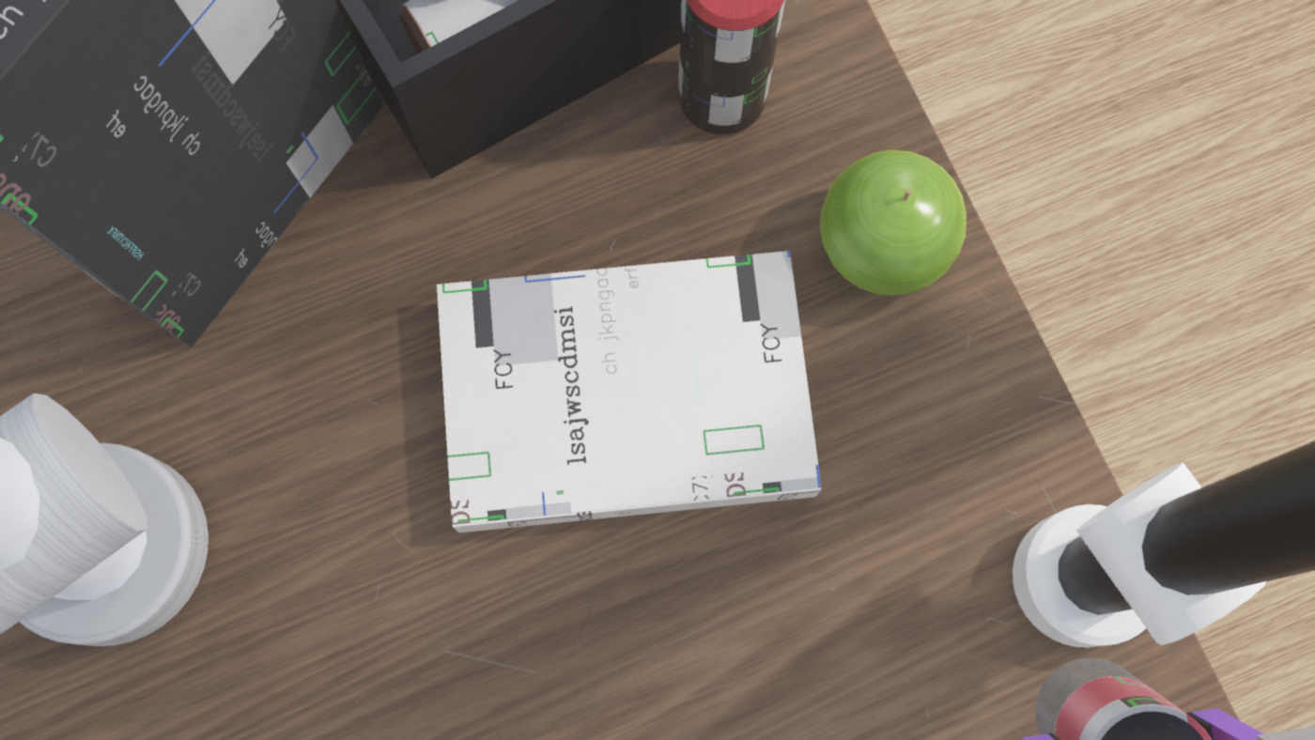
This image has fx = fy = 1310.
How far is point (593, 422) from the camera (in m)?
0.72
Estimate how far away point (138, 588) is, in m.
0.68
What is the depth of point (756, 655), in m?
0.71
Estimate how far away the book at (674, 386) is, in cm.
71.7
